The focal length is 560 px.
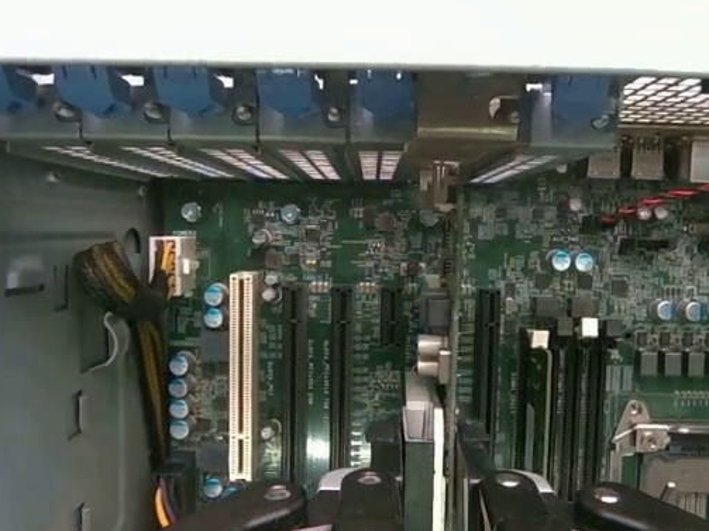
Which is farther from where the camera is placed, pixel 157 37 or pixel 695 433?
pixel 695 433

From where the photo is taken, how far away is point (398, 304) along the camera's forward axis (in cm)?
22.7

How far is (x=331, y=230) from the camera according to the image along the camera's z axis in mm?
236

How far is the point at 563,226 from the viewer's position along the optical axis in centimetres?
23.2

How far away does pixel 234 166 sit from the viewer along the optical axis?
18.2 centimetres

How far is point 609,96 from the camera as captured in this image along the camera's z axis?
4.81 inches

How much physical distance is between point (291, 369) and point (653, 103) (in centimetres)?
16.8

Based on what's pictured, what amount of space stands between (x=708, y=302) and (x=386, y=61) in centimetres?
21.5

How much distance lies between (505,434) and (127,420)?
0.154 metres

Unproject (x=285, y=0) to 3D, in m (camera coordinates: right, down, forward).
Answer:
(-0.010, -0.039, 0.083)

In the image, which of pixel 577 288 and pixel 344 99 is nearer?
pixel 344 99

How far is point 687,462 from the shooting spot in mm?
234

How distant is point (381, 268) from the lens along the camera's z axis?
0.236 meters

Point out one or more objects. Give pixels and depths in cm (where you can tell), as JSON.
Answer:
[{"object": "gpu", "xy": [423, 457]}, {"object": "motherboard", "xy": [361, 268], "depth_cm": 23.6}, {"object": "metal bracket", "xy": [464, 126], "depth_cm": 12.3}]

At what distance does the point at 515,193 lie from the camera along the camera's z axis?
0.761 feet

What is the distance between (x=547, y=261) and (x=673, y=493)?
117mm

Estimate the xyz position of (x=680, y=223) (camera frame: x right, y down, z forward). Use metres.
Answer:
(0.140, -0.018, 0.230)

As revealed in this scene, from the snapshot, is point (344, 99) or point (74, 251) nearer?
point (344, 99)
